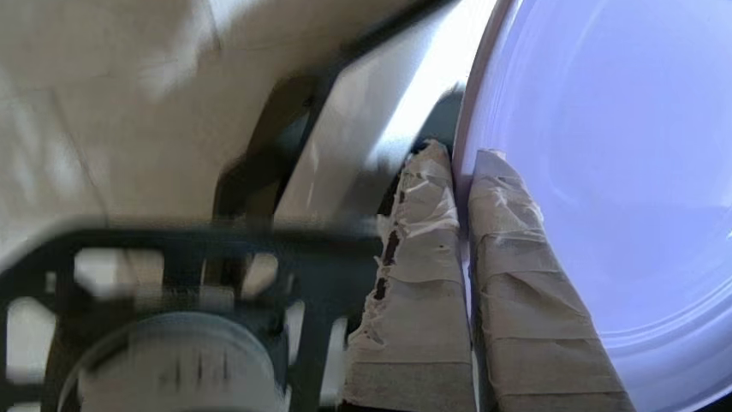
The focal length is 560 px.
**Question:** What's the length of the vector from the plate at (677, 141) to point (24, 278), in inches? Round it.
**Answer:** 11 in

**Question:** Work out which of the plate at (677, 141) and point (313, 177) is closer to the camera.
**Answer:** the plate at (677, 141)

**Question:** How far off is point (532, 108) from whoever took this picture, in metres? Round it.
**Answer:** 0.16 m

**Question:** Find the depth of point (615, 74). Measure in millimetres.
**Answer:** 159 mm

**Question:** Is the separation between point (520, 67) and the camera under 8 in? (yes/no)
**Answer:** yes

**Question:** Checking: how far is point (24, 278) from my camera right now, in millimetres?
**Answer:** 263 mm

